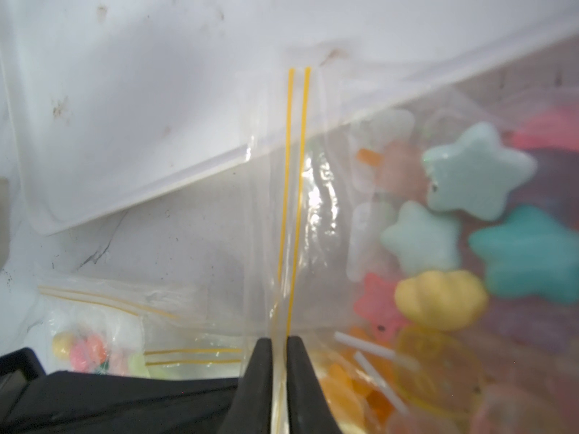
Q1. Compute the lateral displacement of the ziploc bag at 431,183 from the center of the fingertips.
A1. right by 5.3 centimeters

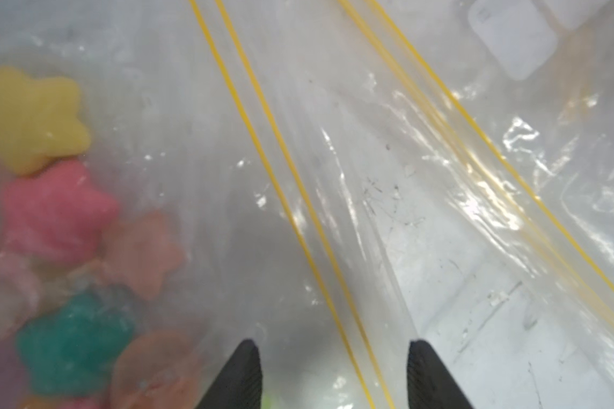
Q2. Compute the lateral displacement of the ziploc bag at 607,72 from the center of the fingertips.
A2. right by 9.6 centimeters

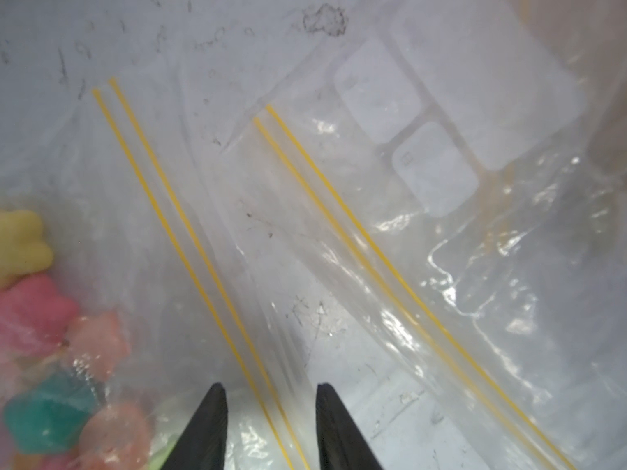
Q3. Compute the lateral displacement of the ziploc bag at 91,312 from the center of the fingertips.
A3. left by 6.3 centimeters

